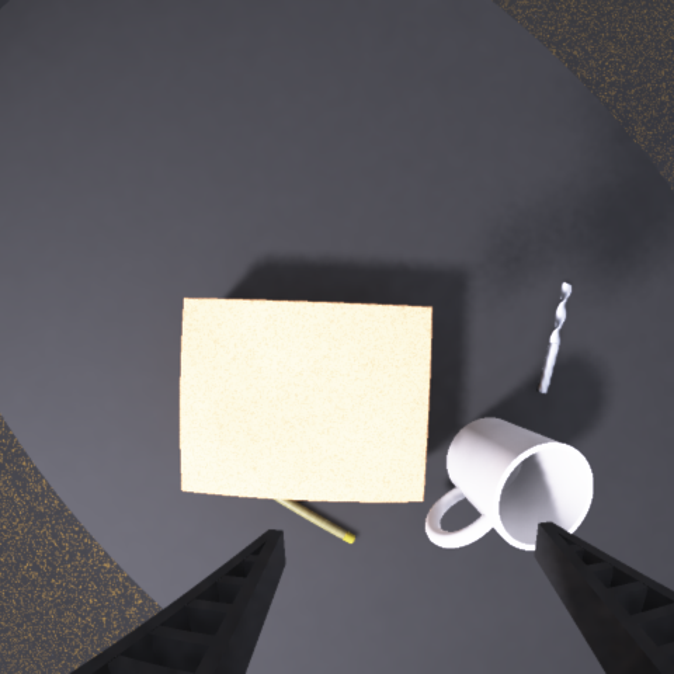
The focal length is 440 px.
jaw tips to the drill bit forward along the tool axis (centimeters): 22.0
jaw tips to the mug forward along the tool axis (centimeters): 18.6
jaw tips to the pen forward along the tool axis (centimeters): 19.1
